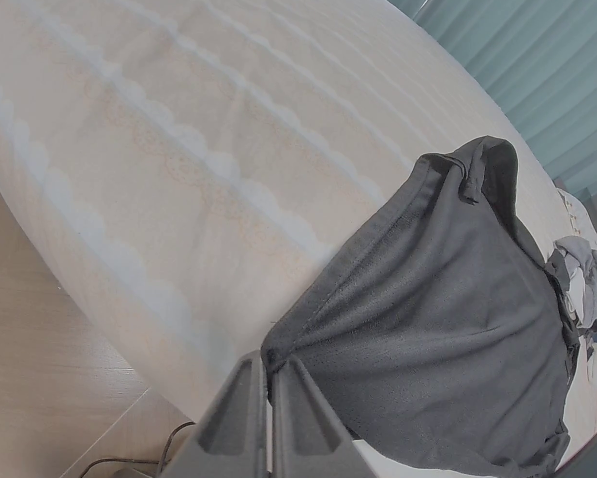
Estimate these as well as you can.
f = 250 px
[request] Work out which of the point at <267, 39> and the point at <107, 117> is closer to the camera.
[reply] point at <107, 117>
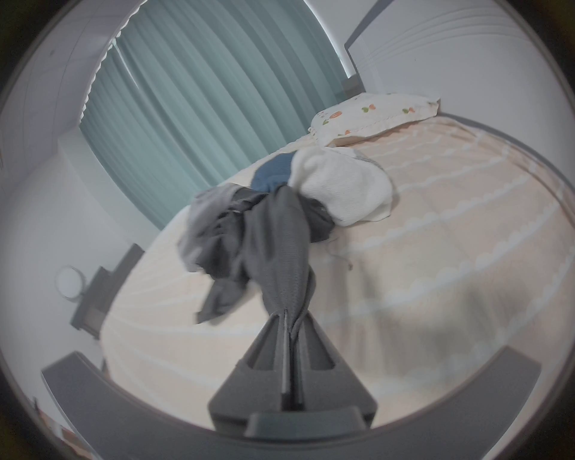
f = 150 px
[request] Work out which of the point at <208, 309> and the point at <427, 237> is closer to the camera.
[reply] point at <427, 237>
